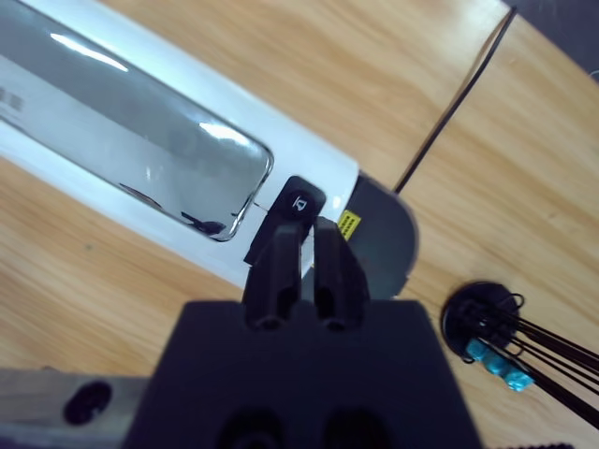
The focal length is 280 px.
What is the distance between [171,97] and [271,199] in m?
0.063

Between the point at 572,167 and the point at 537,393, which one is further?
the point at 537,393

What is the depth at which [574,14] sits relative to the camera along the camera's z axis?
1070 mm

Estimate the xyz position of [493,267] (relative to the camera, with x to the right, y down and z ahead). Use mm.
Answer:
(254, 41, 376)

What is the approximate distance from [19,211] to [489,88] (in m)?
0.598

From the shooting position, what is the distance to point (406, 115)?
34.3 centimetres

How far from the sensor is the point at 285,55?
0.324 metres

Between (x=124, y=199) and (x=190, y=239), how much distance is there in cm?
3.5

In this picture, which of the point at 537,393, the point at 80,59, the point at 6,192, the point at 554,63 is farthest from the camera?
the point at 537,393

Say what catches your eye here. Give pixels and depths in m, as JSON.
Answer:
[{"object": "black button", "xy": [300, 204], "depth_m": 0.129}]

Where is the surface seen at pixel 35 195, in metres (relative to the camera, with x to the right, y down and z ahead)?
(-0.324, -0.050, 0.324)

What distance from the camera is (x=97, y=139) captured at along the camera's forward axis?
121 millimetres

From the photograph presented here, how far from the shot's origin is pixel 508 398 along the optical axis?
40.2cm

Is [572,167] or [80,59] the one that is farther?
[572,167]

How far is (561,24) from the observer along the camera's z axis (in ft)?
3.523

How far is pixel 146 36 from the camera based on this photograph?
13.2cm

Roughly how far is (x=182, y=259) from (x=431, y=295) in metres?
0.329

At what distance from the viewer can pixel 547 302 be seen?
38.9 cm
